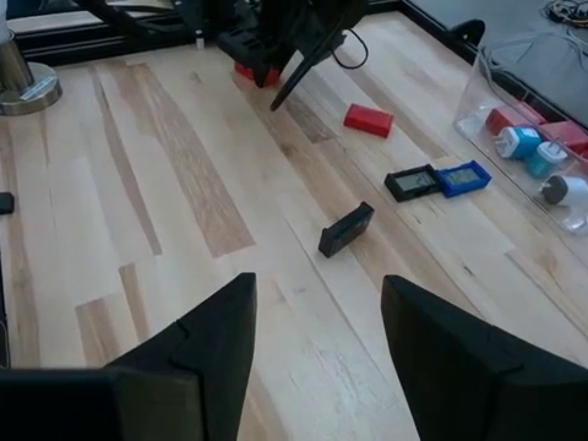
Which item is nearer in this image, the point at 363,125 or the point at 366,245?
the point at 366,245

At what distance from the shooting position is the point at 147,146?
0.49 meters

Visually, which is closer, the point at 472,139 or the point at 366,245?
the point at 366,245

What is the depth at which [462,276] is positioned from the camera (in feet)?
1.36

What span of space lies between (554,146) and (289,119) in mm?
338

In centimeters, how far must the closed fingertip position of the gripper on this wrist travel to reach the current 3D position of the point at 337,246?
30.0

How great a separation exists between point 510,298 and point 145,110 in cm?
49.4

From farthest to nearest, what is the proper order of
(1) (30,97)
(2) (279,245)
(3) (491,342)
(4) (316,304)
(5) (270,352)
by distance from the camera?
(1) (30,97)
(2) (279,245)
(4) (316,304)
(5) (270,352)
(3) (491,342)

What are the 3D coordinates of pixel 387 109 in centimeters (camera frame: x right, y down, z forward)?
(13.7, -16.2, 58.6)

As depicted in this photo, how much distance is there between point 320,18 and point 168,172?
0.816ft

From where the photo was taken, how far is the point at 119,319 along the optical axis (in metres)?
0.35

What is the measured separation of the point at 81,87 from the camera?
1.806 feet

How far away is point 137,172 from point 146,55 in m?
0.26

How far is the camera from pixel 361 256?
1.373 ft

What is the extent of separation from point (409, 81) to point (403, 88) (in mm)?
26

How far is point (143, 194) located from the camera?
0.44 m

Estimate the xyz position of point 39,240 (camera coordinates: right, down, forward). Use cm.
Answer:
(-25.5, 2.0, 39.0)

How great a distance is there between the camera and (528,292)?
41.2 centimetres

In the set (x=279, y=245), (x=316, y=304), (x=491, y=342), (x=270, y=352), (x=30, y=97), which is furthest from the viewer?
(x=30, y=97)

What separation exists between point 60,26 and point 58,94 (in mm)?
177

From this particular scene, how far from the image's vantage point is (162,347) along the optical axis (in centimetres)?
6.4

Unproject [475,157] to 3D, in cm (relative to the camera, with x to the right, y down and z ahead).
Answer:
(24.4, -8.5, 53.7)

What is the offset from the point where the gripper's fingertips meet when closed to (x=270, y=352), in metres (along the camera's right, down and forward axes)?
(-0.029, 0.096, 0.236)

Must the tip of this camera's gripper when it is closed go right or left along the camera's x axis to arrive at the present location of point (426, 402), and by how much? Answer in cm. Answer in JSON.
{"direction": "right", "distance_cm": 1.9}

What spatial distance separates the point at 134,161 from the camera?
1.544 feet

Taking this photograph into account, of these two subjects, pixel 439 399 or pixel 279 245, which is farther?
pixel 279 245

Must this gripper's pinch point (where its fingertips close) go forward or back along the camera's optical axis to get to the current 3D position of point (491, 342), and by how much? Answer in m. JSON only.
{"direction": "back", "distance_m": 0.041}
